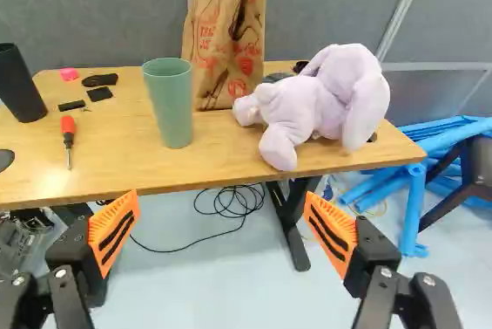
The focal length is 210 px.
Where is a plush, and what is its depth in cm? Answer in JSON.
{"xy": [338, 98], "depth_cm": 41.4}
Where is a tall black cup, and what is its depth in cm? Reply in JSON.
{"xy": [1, 63], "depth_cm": 42.8}
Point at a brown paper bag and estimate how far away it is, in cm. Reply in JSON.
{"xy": [225, 17], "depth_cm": 44.0}
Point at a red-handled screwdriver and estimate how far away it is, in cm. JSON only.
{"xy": [67, 122], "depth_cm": 48.7}
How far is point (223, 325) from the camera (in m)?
0.795
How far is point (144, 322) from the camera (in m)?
0.802
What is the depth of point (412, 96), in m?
1.204
